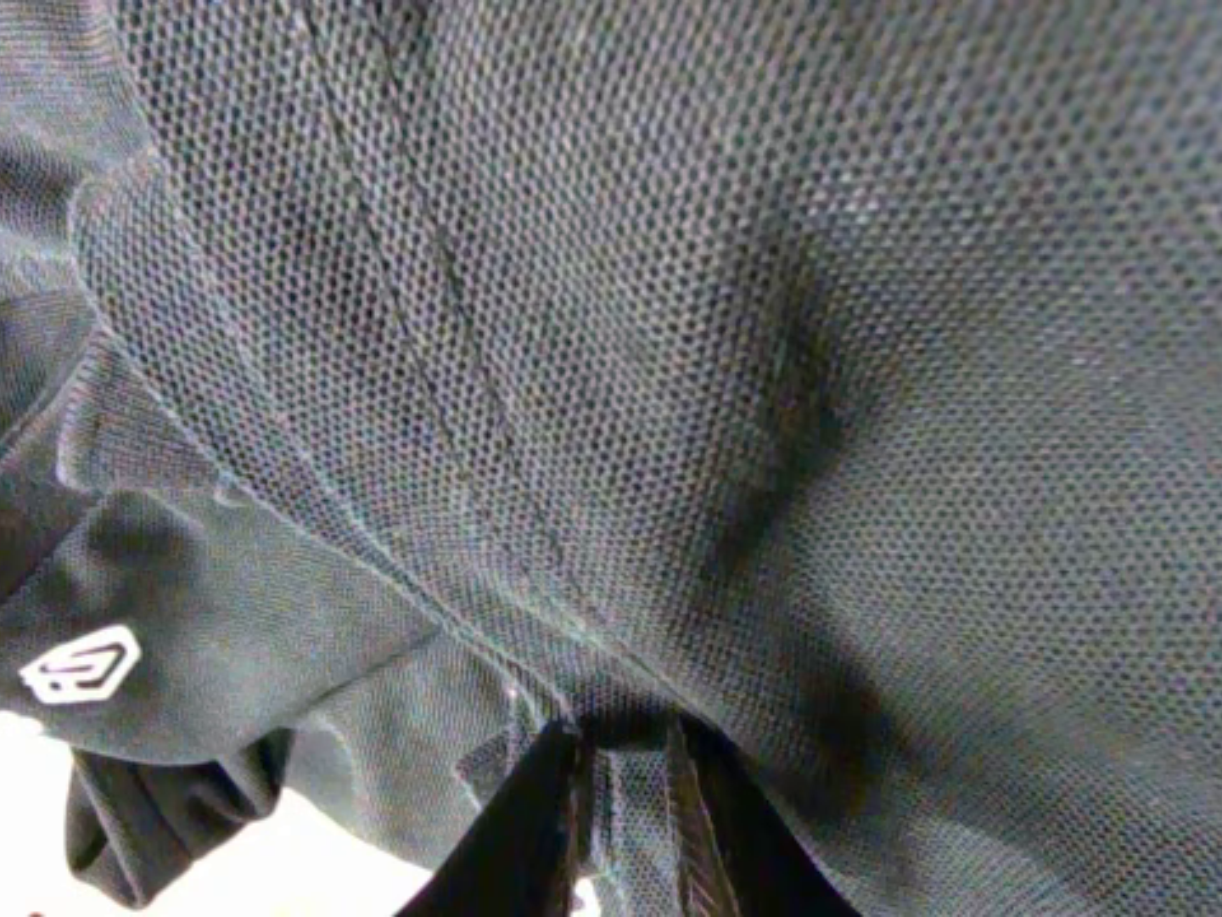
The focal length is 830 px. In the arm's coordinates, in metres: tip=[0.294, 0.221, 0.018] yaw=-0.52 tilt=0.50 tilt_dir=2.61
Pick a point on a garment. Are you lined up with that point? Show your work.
Garment: pixel (803, 383)
Going straight down, the gripper lands at: (626, 759)
Offset right in the picture ≈ 0.016 m
Offset up in the picture ≈ 0.047 m
Picture right, in the arm's axes = (cos(yaw), sin(yaw)) = (cos(-0.52), sin(-0.52)) = (0.868, -0.497)
Picture up, in the arm's axes = (-sin(yaw), cos(yaw)) = (0.497, 0.868)
Move = offset right × picture right + offset up × picture up = 0.016 × (0.868, -0.497) + 0.047 × (0.497, 0.868) = (0.037, 0.033) m
Target = tip + move = (0.294, 0.221) + (0.037, 0.033) = (0.331, 0.254) m
Distance to move = √(0.037² + 0.033²) = 0.050 m
Lined up (within 0.02 m)? 0.050 ≥ 0.02, so no
